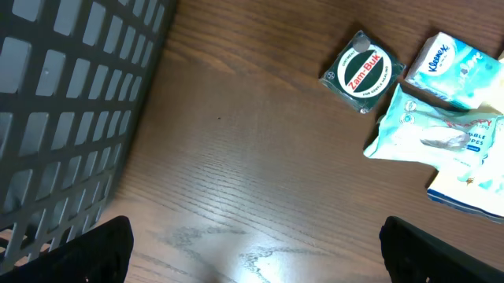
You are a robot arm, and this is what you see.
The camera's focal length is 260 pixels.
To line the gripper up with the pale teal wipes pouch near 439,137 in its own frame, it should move 188 mm to the right and 37 mm down.
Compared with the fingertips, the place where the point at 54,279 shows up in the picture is lower.
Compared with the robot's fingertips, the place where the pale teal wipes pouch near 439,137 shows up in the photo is higher.
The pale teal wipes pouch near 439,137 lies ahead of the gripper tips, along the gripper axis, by 162 mm.
